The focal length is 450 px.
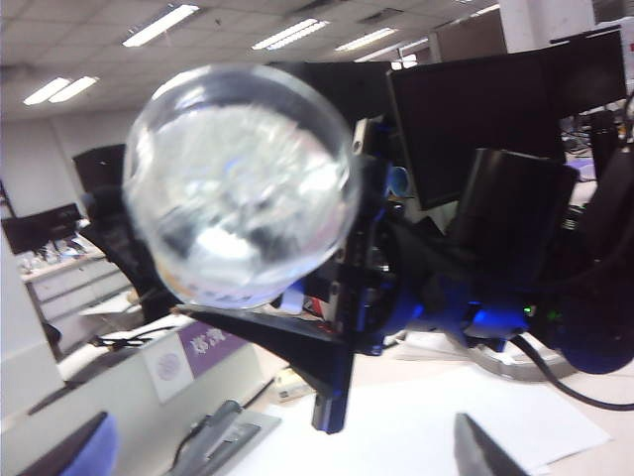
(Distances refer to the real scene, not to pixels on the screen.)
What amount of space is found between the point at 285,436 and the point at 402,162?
0.790 metres

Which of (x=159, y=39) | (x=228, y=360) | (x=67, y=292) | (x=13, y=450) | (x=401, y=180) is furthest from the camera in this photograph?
(x=159, y=39)

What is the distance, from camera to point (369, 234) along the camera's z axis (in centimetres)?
23.7

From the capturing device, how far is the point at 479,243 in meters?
0.265

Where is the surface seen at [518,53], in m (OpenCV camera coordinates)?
(0.580, -0.559, 1.357)

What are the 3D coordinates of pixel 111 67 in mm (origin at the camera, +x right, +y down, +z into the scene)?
(-2673, -2139, 5648)

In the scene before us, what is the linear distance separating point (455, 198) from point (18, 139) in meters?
5.890

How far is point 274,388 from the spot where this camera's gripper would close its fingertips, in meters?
0.653

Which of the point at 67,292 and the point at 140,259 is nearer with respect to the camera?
the point at 140,259

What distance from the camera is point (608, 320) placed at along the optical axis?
0.261m

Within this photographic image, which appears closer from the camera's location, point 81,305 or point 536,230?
point 536,230

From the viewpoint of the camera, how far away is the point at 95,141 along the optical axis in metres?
5.971

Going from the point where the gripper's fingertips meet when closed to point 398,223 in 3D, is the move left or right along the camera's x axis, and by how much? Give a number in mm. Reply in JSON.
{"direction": "right", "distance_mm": 50}

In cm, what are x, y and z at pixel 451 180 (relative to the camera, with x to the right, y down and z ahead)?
(34.8, -16.1, 124.5)

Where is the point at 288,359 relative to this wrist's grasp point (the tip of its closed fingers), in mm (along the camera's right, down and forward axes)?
(-9, 22, 130)

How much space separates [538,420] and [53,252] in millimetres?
4397

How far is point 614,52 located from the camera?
220.4 centimetres

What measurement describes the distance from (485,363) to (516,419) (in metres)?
0.116

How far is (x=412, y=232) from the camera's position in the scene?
0.248 meters

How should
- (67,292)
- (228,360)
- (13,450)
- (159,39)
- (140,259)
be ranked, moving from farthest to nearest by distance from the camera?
(159,39) > (67,292) > (140,259) > (228,360) > (13,450)

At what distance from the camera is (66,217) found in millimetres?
4752

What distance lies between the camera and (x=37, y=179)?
551.0cm

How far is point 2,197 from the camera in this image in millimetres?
5257

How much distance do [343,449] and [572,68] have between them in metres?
2.211

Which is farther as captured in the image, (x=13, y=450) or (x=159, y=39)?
(x=159, y=39)

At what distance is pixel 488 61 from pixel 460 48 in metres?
2.574

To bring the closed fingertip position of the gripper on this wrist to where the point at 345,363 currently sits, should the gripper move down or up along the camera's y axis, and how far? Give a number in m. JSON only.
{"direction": "down", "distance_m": 0.024}
